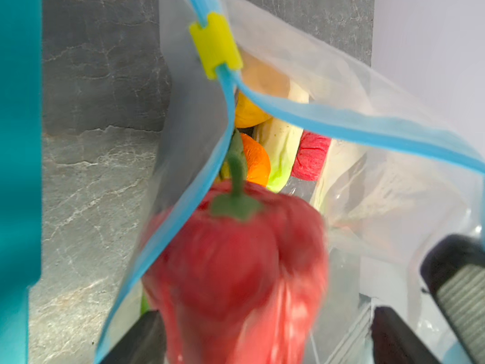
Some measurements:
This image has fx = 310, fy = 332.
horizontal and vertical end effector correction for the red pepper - right: 2 millimetres, then up: 4 millimetres
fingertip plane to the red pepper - 13 millimetres
